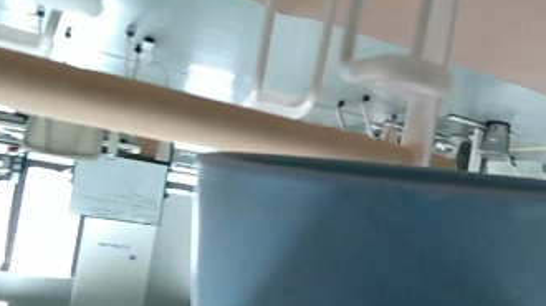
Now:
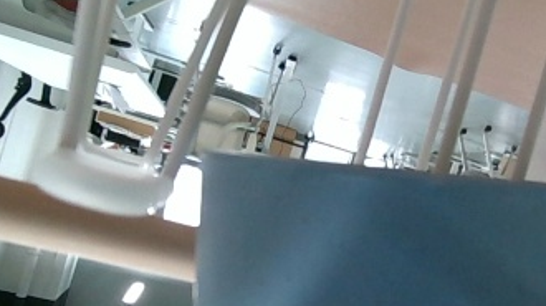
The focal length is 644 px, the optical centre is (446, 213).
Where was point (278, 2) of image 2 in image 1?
out of view
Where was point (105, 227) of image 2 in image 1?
[11, 75]
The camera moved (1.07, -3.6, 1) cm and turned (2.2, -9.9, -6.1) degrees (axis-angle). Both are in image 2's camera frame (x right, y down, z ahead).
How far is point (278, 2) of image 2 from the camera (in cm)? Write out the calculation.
Same point in image 1: out of view, so can't triangulate
Depth ≈ 52.1 cm
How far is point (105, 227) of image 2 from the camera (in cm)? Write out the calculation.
Same point in image 1: (11, 75)
Lens distortion: too large to triangulate
Depth ≈ 14.3 cm
